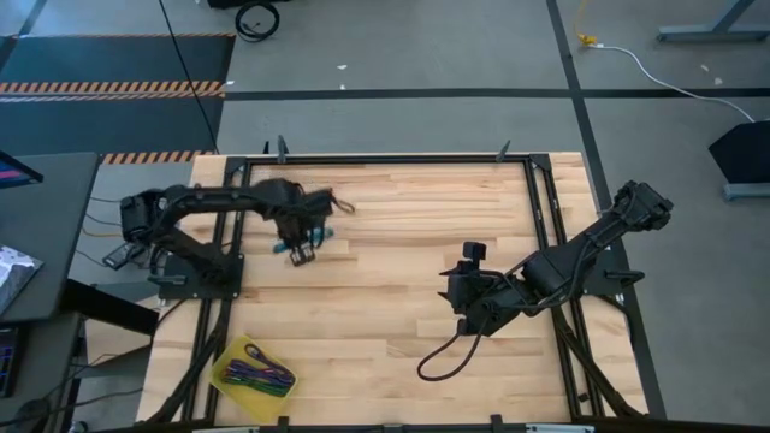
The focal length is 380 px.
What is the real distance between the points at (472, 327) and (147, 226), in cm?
62.1
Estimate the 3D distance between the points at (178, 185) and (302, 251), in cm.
31.6
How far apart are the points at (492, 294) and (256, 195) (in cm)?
47.7
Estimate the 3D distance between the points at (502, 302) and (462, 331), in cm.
15.7
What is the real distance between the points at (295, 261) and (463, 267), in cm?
39.1
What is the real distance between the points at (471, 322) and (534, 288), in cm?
15.8
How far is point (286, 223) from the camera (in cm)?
84.5
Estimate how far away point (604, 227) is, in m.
0.630
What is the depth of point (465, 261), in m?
0.759
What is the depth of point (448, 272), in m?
0.801
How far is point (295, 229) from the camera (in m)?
0.887
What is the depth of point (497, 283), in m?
0.697
